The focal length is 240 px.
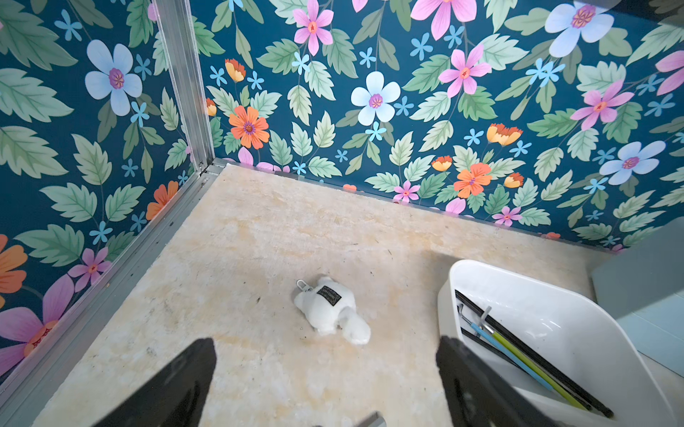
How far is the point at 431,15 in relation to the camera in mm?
358

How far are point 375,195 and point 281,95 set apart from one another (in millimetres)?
276

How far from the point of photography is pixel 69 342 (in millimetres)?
289

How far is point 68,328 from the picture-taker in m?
0.305

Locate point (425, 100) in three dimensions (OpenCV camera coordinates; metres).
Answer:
(0.168, -0.193, 0.433)

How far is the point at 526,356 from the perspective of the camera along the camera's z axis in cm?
33.7

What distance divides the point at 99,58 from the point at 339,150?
0.378m

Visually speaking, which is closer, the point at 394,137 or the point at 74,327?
the point at 74,327

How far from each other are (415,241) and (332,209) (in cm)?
17.4

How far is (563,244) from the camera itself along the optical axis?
1.778 ft

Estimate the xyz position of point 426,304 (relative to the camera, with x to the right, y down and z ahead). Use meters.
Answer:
(0.146, 0.132, 0.372)

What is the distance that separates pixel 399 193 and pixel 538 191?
11.36 inches

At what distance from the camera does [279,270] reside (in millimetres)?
370

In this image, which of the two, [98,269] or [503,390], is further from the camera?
[98,269]

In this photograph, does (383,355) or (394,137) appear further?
(394,137)

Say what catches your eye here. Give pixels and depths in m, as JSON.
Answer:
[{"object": "small white plush toy", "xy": [332, 311], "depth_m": 0.297}]

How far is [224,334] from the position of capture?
29.9 centimetres

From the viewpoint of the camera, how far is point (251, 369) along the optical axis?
0.278 m
